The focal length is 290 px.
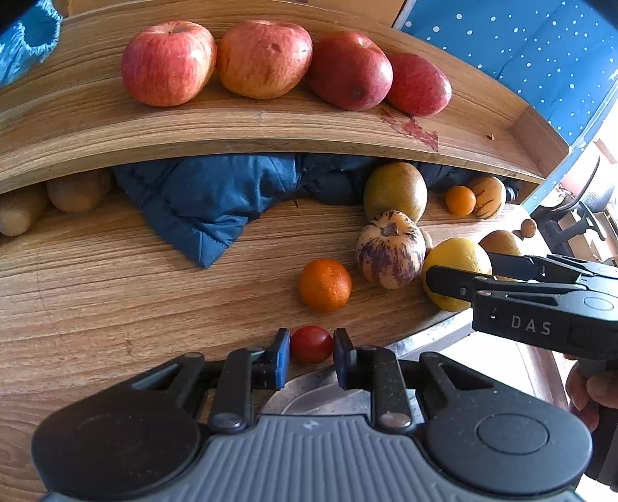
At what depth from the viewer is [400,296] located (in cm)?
20.9

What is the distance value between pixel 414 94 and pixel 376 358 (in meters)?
0.220

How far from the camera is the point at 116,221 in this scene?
170 mm

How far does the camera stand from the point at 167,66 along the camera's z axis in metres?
0.114

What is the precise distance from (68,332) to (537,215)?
2024 millimetres

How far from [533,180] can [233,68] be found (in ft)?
1.311

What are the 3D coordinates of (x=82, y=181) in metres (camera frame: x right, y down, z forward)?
(-0.154, -0.057, 0.141)

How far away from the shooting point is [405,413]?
0.204ft

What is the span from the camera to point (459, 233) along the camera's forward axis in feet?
0.894

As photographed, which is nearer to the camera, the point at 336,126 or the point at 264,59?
the point at 264,59

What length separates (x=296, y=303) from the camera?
0.183 meters

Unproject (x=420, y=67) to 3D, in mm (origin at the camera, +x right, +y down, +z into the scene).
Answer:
(92, -169, 187)

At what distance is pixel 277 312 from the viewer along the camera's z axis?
0.176 m

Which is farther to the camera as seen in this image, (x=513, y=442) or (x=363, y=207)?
(x=363, y=207)

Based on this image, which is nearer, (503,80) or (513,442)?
(513,442)

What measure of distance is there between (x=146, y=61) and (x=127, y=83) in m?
0.021

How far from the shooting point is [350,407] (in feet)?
0.510
